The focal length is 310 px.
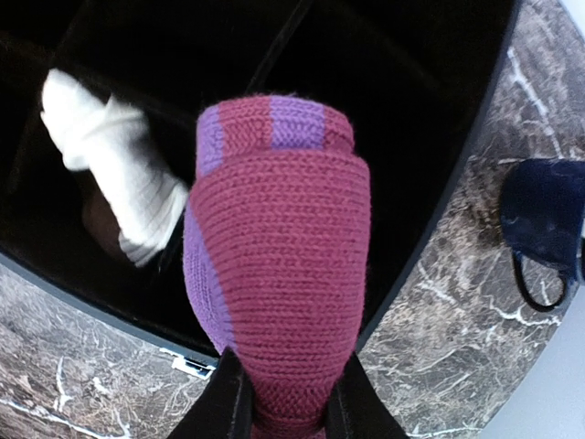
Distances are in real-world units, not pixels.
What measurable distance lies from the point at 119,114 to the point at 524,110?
293 mm

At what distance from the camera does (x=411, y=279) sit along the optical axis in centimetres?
21.3

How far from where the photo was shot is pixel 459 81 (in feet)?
0.40

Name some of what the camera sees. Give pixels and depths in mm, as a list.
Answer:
- rolled maroon-purple sock (279, 265): 57 mm

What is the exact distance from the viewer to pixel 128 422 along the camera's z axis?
20.2 centimetres

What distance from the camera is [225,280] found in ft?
0.20

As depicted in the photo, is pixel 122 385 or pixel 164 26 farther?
pixel 122 385

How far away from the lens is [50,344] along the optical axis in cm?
17.7

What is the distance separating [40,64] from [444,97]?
183mm

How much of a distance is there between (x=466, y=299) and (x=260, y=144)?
0.25 meters

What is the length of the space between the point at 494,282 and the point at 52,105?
1.085 feet

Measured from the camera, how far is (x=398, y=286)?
124mm

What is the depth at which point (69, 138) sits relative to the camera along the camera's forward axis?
0.11m

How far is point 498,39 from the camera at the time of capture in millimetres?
107

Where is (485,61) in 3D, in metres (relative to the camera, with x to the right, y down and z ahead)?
(0.094, -0.074, 0.112)

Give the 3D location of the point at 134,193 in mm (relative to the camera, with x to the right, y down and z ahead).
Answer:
(-64, -12, 124)

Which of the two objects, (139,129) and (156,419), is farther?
(156,419)
